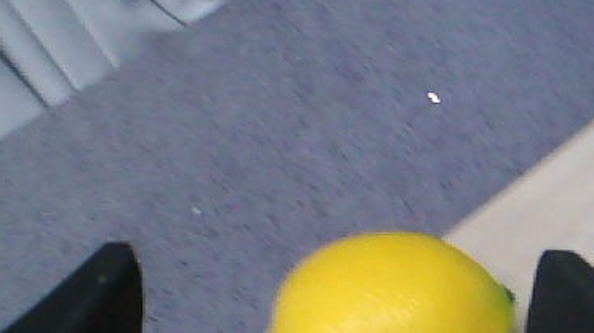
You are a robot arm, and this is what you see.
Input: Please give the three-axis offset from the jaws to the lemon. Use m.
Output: Right 0.019 m / down 0.096 m / forward 0.114 m.
